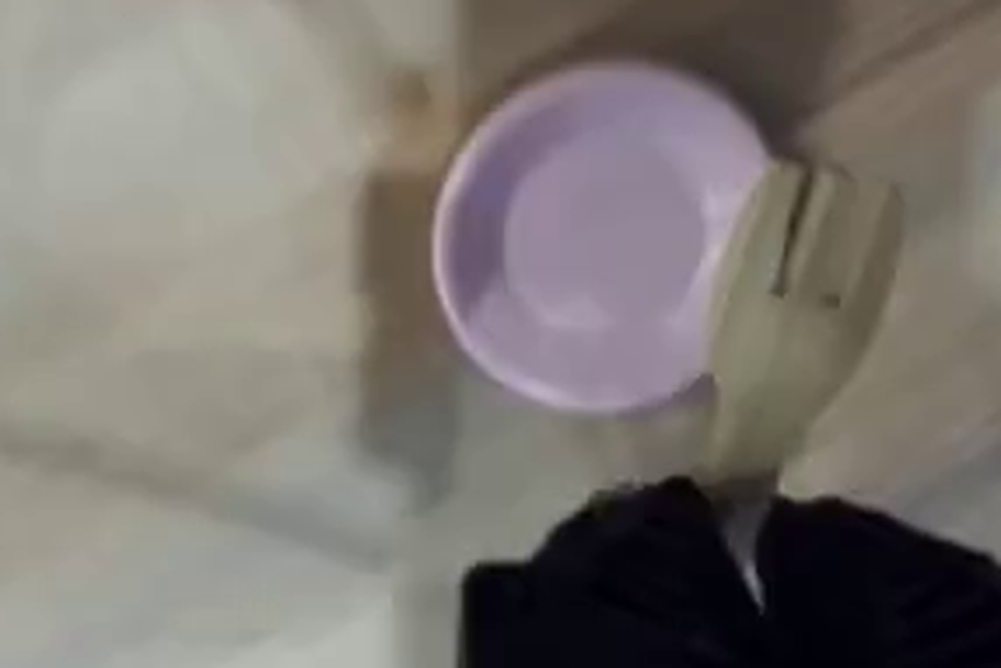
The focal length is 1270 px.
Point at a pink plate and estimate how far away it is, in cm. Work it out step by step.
Location: (607, 173)
Edges: (536, 399), (640, 65)
Apparent size = √((640 - 536)² + (399 - 65)²) = 350 px
Actual size ≈ 7.7 cm
Depth = focal length × actual size / apparent size = 1270 × 7.7 / 350 = 27.9 cm
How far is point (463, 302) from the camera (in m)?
0.285
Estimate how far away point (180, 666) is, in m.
0.322
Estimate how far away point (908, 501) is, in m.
0.327
